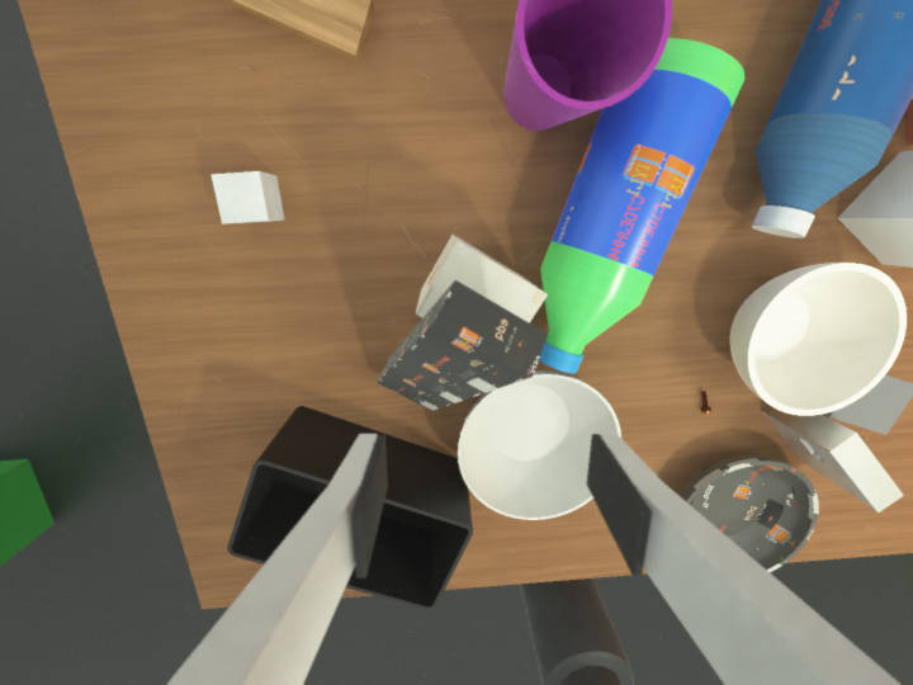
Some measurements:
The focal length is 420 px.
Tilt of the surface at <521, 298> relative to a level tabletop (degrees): 0
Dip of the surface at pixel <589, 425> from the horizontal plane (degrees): 54
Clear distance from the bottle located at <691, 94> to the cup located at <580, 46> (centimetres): 1.0
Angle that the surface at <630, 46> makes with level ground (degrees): 84
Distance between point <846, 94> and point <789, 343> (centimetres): 17.6
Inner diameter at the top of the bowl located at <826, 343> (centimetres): 9.7
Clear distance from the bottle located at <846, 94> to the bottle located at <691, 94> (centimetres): 3.7
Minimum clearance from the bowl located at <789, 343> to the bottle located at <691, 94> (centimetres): 7.6
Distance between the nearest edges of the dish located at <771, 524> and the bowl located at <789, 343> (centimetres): 5.2
